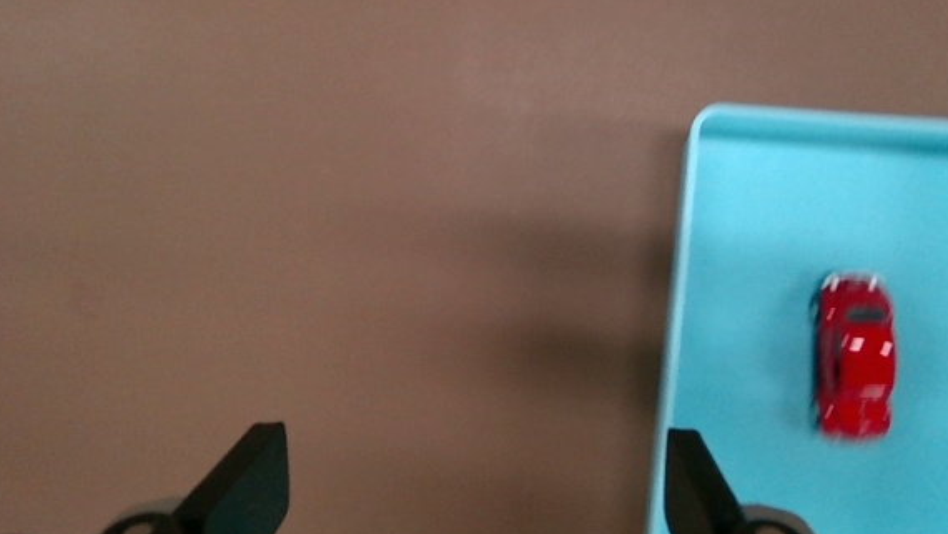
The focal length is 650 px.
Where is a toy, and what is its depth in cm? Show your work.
Location: (850, 306)
Edges: (853, 275), (856, 439)
Size in the image = √((856 − 853)² + (439 − 275)²) = 164 px
True size ≈ 10.6 cm
Depth = focal length × true size ÷ size in the image = 650 × 10.6 ÷ 164 = 42.0 cm
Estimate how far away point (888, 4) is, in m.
0.419
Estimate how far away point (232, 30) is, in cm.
47.3
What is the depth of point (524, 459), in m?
0.470
